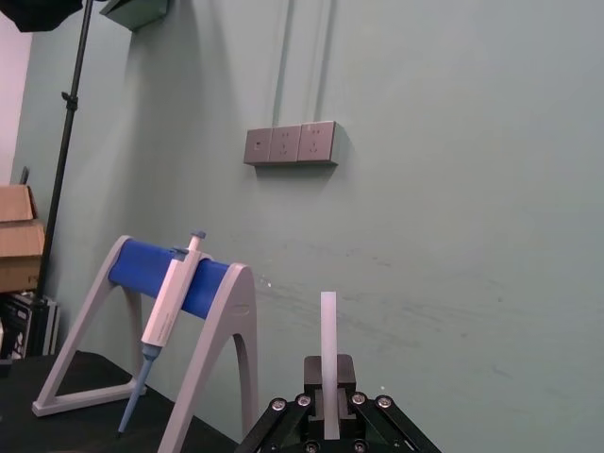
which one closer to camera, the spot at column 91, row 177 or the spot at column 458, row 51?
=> The spot at column 458, row 51
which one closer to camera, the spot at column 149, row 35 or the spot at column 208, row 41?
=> The spot at column 208, row 41
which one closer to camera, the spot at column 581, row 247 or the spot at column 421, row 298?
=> The spot at column 581, row 247
